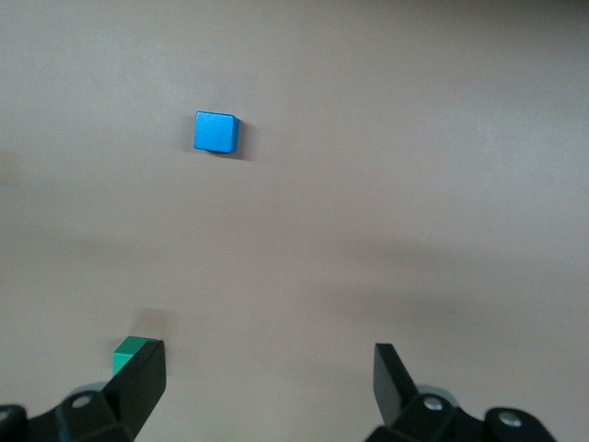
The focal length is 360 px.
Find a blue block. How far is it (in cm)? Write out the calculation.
Position in the image: (217, 129)
Opposite edges: (214, 151), (218, 113)
Size in pixels = √((218 − 214)² + (151 − 113)²) = 38 px
Physical size ≈ 4.8 cm
Distance from the camera = focal length × physical size ÷ size in pixels = 360 × 4.8 ÷ 38 = 45.5 cm
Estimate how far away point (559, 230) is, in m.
0.547
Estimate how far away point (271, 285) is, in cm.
56.2
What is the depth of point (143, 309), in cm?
56.8
